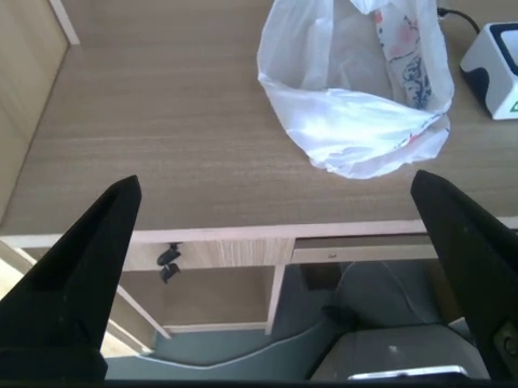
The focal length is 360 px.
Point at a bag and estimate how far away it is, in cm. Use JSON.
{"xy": [355, 80], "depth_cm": 48.9}
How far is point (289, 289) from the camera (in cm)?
106.9
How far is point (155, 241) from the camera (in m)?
0.387
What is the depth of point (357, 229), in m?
0.384
